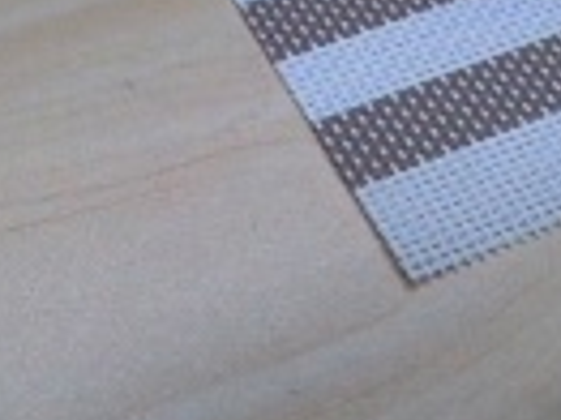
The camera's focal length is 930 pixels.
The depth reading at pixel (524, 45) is 13.6 centimetres.
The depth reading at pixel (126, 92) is 12.7 centimetres.
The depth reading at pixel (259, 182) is 12.0 centimetres.
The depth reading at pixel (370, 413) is 10.4 centimetres.
